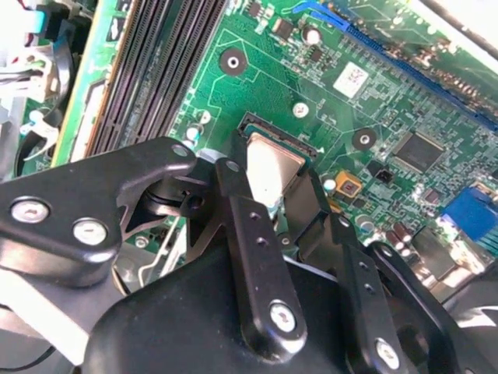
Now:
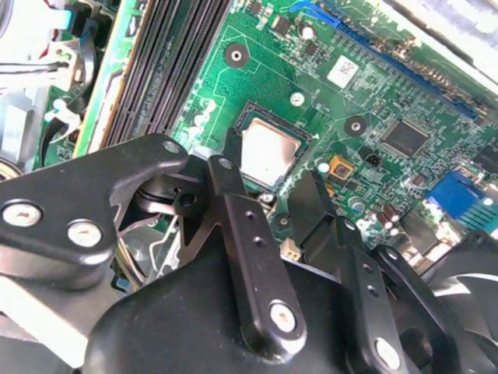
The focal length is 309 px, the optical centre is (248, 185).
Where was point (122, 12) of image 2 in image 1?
[101, 13]
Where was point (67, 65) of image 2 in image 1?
[41, 74]
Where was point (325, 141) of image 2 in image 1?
[331, 155]
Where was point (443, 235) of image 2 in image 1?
[458, 256]
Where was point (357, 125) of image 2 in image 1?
[366, 137]
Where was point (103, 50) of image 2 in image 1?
[81, 56]
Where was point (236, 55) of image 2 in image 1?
[233, 62]
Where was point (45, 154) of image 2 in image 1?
[22, 170]
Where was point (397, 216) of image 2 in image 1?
[409, 236]
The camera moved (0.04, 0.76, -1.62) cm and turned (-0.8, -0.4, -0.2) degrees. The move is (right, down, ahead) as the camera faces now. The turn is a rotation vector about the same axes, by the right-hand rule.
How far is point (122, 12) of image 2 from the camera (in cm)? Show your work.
Match in image 1: (101, 13)
Lens distortion: small
Without the rotation = (101, 13) rotated by (0.8, 0.4, 0.2) degrees = (103, 7)
Shift in x = 103 - 122 = -19 px
Pixels from centre = 103 - 248 = -145 px
Depth = (focal length * move right - pixels from centre * move ahead) / shift = (309 * 0.04 - (-145) * (-1.62)) / (-19) = (12.36 - 234.9) / (-19) = -222.54 / (-19) = 11.7 cm
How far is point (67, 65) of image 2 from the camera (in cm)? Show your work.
Match in image 1: (41, 74)
Lens distortion: small
Without the rotation = (41, 74) rotated by (0.8, 0.4, 0.2) degrees = (43, 69)
Shift in x = 43 - 67 = -24 px
Pixels from centre = 43 - 248 = -205 px
Depth = (focal length * move right - pixels from centre * move ahead) / shift = (309 * 0.04 - (-205) * (-1.62)) / (-24) = (12.36 - 332.1) / (-24) = -319.74 / (-24) = 13.3 cm
